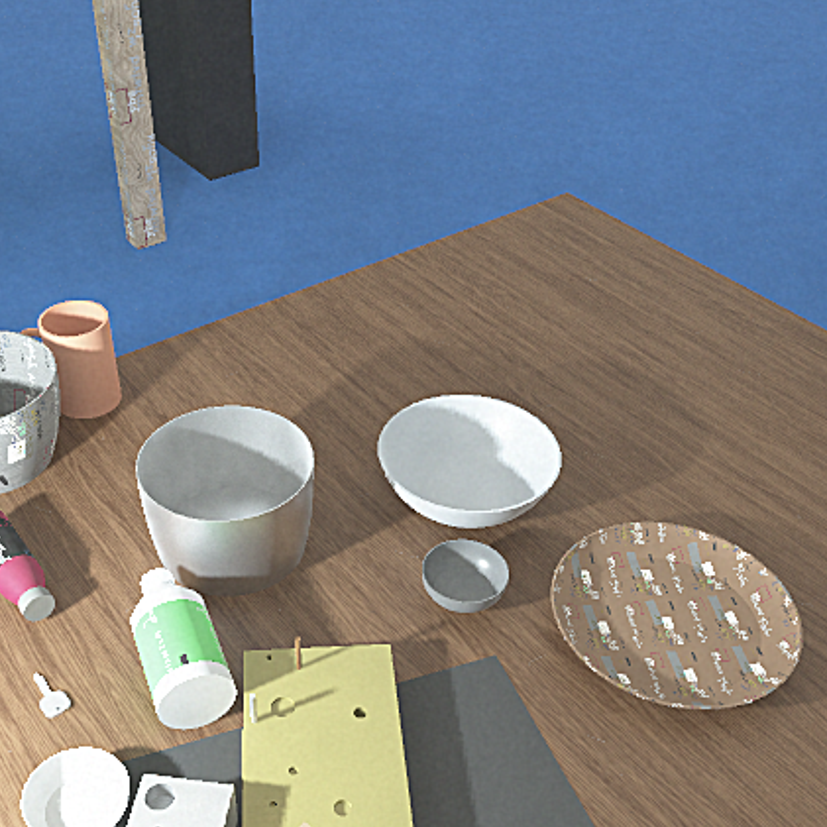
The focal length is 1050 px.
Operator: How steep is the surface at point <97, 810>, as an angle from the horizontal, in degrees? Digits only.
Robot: 0
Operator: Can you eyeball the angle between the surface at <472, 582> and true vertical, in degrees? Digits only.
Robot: 89
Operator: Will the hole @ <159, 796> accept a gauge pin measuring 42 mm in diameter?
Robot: no
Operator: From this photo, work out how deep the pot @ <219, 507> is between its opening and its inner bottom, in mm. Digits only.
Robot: 101
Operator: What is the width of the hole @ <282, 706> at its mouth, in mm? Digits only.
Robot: 21
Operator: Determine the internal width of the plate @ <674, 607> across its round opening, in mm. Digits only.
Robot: 221
